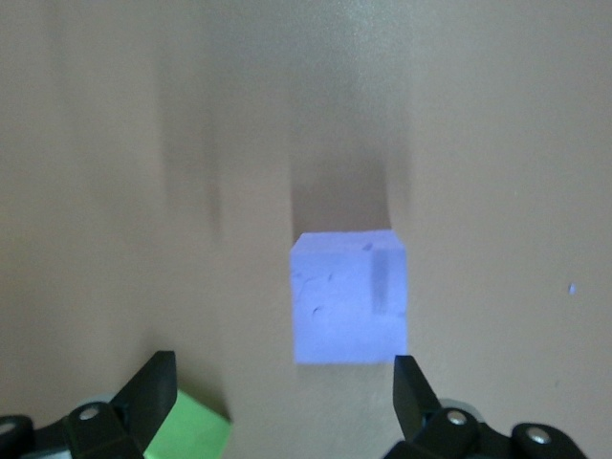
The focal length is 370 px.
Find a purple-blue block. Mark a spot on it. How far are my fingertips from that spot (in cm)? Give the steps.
Where the fingertips would meet: pixel (285, 373), depth ≈ 16.4 cm
Purple-blue block: pixel (349, 276), depth ≈ 18.8 cm
Ahead = object depth − fingertip depth = 18.8 − 16.4 = 2.4 cm
Right of the fingertips ≈ 3.1 cm
Down from the fingertips ≈ -4.0 cm
Total distance = √(ahead² + right² + down²) = √(2.4² + 3.1² + (-4.0)²) = 5.6 cm
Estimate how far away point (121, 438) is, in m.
0.087
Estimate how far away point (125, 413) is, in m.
0.113
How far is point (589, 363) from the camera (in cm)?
24.3
